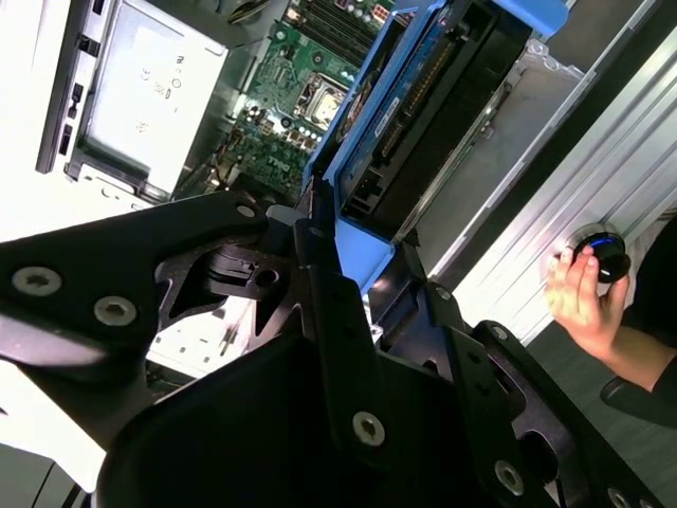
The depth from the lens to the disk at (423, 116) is 13.2 centimetres.
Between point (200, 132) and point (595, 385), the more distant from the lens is point (595, 385).
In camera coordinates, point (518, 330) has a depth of 62.6 centimetres.
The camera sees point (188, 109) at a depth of 32.1 centimetres.
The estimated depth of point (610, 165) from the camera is 50.1 centimetres.
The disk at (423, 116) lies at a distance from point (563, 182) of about 46.0 centimetres.
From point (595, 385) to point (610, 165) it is 161.6 centimetres.
